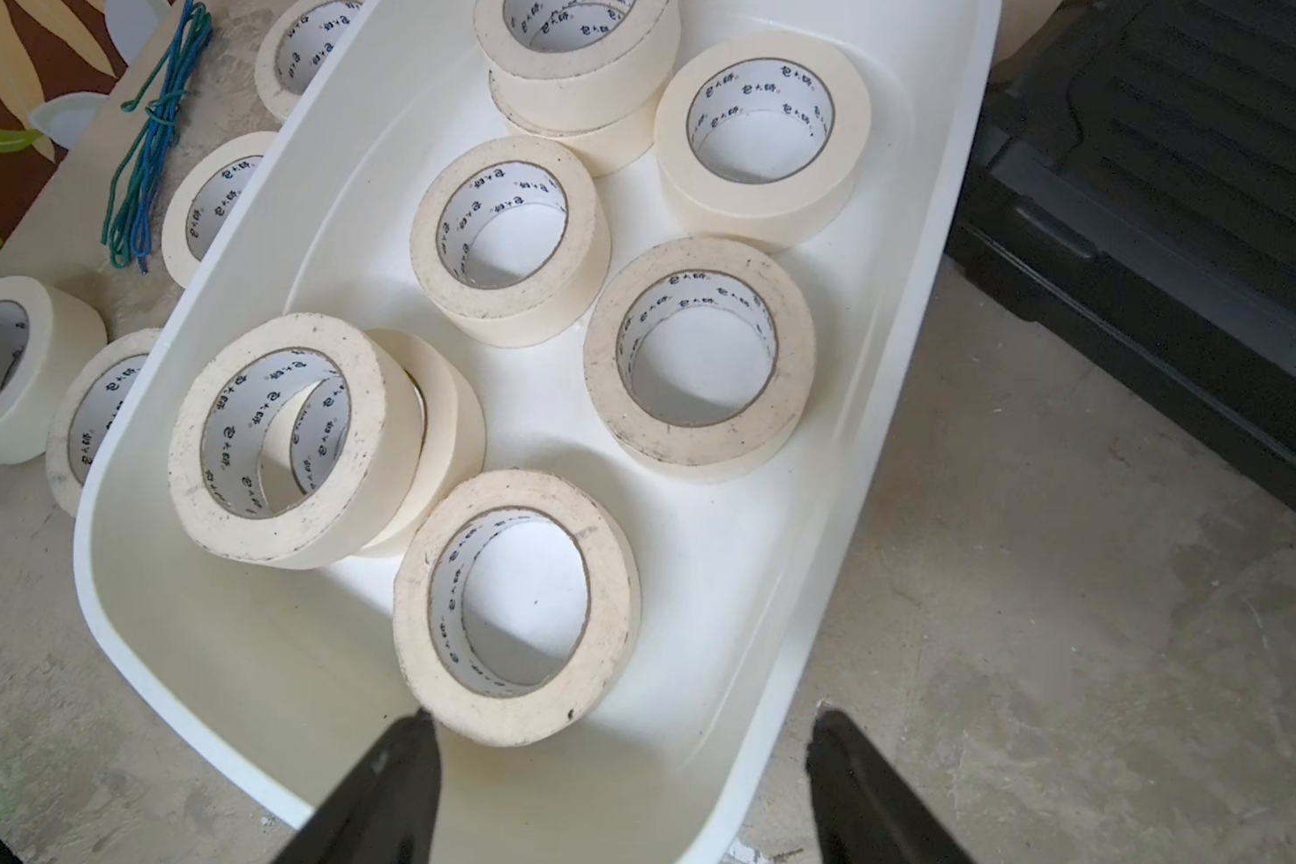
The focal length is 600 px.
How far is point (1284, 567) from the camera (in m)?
0.259
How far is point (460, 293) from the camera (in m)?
0.334
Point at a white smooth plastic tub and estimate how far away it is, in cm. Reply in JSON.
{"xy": [586, 827], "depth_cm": 24.1}
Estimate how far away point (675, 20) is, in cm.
33.5
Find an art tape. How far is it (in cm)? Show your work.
Location: (698, 272)
Endpoints: (665, 472), (734, 240)
Apparent span = √((734 - 665)² + (472 - 240)²) = 242 px
Actual span ≈ 11.9 cm
Depth = focal length × actual span / apparent span = 600 × 11.9 / 242 = 29.5 cm
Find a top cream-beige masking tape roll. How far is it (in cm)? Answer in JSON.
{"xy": [21, 334], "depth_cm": 41.4}
